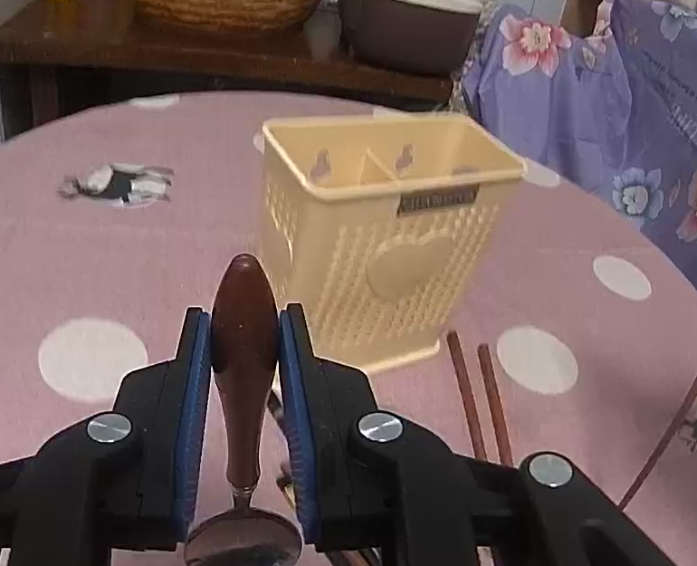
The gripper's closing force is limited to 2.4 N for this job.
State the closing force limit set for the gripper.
The closing force limit is 2.4 N.
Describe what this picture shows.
A gripper holds a spoon with a dark wooden handle in front of a cream two-compartment basket on a pink tablecloth with white dots, with chopsticks lying nearby.
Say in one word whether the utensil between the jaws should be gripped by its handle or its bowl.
Handle
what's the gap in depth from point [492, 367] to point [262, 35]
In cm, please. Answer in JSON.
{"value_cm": 45.4}
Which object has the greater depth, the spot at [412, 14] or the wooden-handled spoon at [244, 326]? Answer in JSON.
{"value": "spot at [412, 14]"}
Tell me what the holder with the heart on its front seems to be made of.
Molded plastic
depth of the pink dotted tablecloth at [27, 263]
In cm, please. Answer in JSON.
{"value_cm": 36.9}
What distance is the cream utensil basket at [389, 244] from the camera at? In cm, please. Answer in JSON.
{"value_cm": 28.6}
